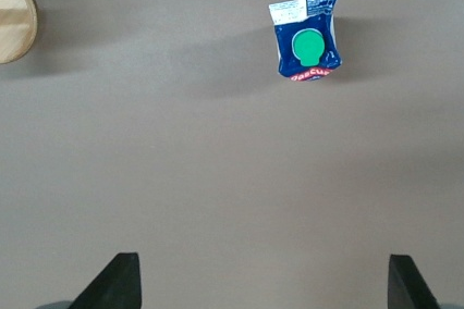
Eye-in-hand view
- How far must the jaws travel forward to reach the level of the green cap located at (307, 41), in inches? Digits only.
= 10.6
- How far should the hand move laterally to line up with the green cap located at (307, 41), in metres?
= right 0.026
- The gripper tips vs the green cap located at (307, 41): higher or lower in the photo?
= lower
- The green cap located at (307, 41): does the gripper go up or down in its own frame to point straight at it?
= up
